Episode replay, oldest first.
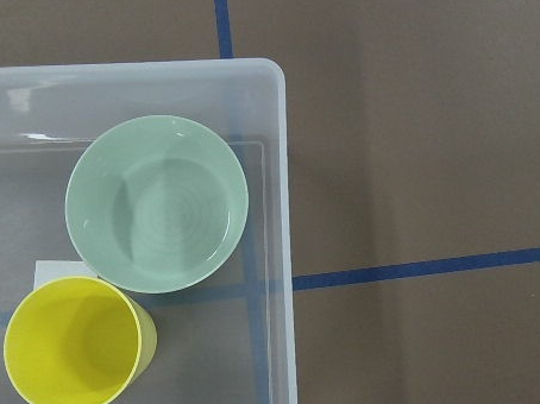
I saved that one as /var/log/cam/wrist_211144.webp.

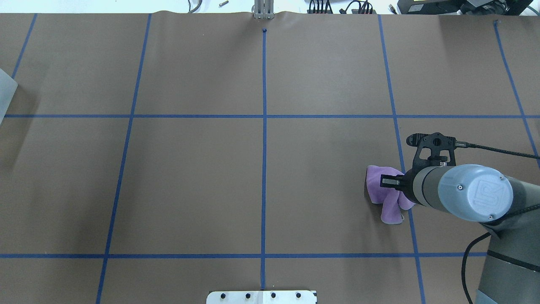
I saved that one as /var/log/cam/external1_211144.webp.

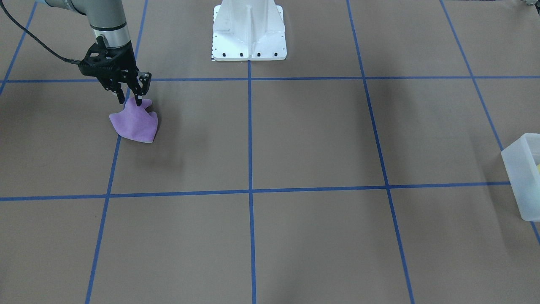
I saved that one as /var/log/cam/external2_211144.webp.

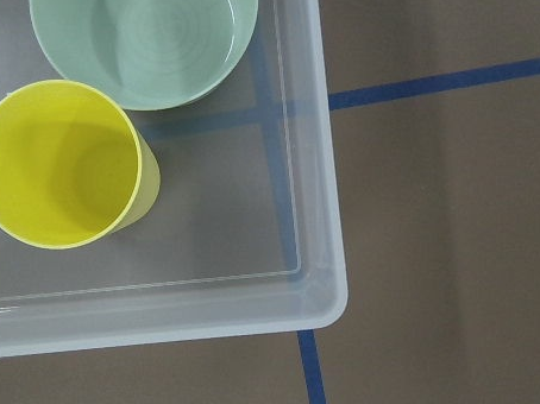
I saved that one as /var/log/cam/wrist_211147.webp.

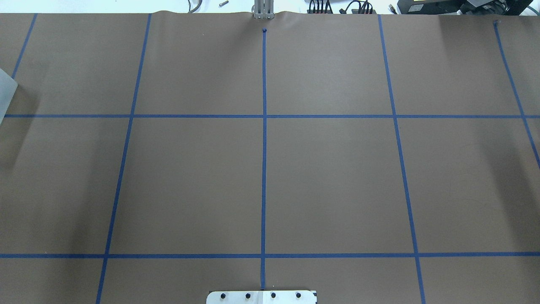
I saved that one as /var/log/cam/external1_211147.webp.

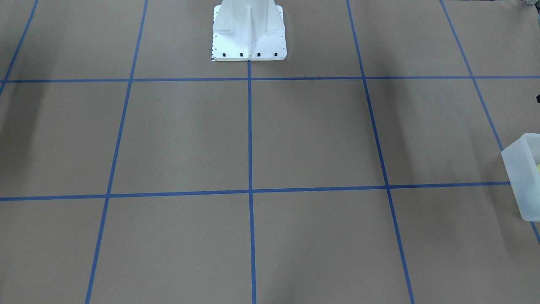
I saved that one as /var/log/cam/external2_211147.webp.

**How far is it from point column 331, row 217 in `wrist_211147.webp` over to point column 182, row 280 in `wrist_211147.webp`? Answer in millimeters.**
I'd say 127 mm.

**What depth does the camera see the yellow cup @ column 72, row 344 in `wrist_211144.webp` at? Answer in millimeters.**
Close to 373 mm.

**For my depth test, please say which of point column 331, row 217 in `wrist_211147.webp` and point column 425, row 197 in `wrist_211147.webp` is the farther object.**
Point column 425, row 197 in `wrist_211147.webp`, it's more distant.

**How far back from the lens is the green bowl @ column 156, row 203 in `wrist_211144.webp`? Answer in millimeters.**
Looks like 410 mm.

